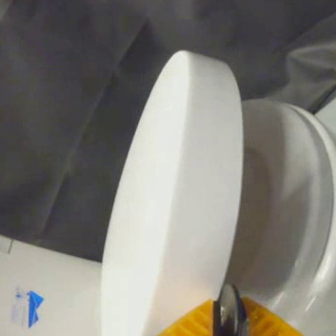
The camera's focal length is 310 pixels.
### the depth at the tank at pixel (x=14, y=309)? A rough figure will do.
approximately 42 cm

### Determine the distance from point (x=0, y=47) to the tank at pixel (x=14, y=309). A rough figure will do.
approximately 76 cm

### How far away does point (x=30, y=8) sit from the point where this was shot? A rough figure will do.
approximately 69 cm

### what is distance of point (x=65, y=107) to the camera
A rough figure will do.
approximately 89 cm

